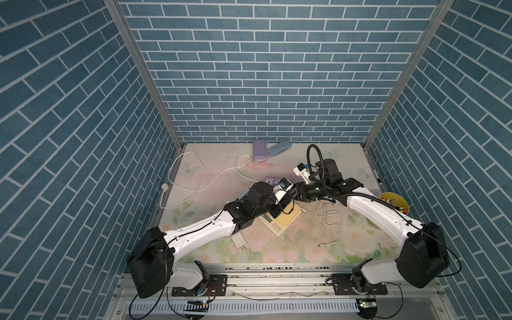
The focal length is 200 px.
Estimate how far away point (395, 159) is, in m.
1.004
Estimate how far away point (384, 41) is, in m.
0.826
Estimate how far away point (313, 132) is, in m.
1.200
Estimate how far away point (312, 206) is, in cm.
96.7
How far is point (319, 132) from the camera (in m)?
1.200
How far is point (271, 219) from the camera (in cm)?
90.8
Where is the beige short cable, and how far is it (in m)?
(335, 241), 0.856 m
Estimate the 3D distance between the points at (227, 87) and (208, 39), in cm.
21.8
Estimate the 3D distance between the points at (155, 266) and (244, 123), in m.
0.872
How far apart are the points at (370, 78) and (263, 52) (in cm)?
52.6
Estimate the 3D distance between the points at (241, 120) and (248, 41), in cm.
41.2
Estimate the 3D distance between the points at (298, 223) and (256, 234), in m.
0.199
